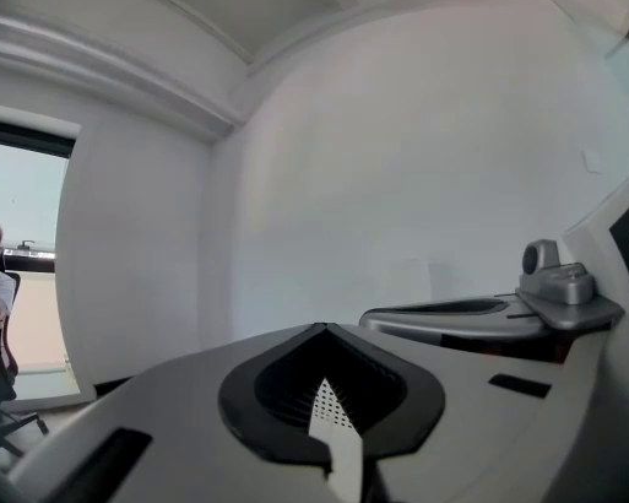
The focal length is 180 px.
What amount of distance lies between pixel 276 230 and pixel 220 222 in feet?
1.789

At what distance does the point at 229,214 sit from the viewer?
1.137 m

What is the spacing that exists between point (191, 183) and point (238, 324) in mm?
1106

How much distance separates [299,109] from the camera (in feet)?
2.759

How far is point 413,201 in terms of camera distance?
58.2 cm

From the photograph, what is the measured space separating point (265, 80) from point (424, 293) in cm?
162.6

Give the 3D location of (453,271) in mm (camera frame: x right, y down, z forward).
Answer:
(452, 76, 521)

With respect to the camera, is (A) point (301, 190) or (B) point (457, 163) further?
(A) point (301, 190)

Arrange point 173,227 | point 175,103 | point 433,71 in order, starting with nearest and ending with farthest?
point 433,71 → point 175,103 → point 173,227

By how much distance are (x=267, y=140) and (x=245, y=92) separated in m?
0.679

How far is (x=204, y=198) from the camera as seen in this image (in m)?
1.334

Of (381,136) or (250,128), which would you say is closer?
(381,136)

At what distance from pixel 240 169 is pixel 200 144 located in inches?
23.58

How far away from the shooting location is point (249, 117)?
107.3 centimetres

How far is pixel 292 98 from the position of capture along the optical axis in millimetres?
869

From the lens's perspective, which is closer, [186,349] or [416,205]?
[416,205]

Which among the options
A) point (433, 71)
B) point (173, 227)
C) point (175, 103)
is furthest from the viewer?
point (173, 227)

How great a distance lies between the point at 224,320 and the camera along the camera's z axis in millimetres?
1184

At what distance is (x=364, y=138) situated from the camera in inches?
26.16

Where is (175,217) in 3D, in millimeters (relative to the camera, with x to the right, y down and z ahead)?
(-1033, -228, 1190)

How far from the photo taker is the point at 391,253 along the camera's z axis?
62.9 cm

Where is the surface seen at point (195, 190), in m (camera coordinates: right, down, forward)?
(-0.953, -0.463, 1.290)

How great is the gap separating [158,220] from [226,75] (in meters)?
1.415
